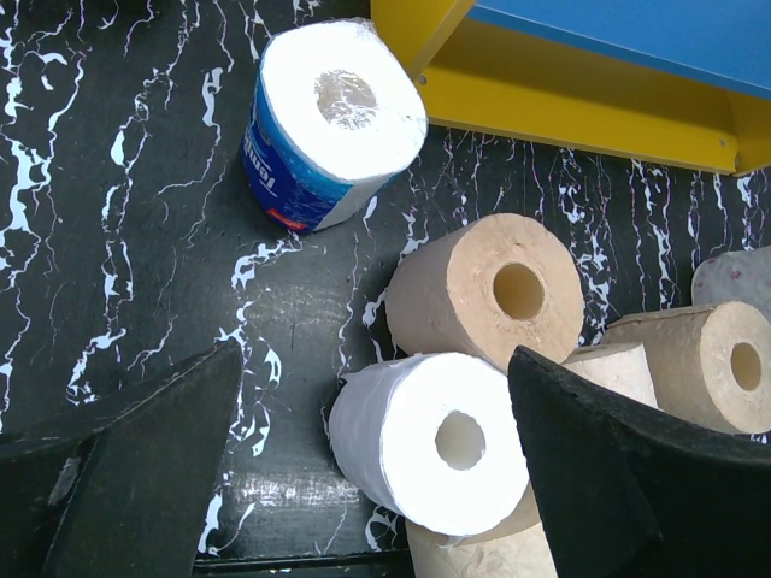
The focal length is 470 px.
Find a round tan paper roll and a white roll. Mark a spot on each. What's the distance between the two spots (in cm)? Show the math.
Round tan paper roll: at (494, 288), depth ~ 33.7 cm
White roll: at (424, 436), depth ~ 28.1 cm
Gap in the image plane ~ 10.5 cm
Depth gap = 33.7 - 28.1 = 5.6 cm
Straight-line distance = sqrt(gap in the image plane**2 + depth gap**2) = sqrt(10.5**2 + 5.6**2) = 11.9 cm
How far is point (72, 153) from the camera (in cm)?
32.9
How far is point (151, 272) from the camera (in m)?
0.336
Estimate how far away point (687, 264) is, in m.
0.546
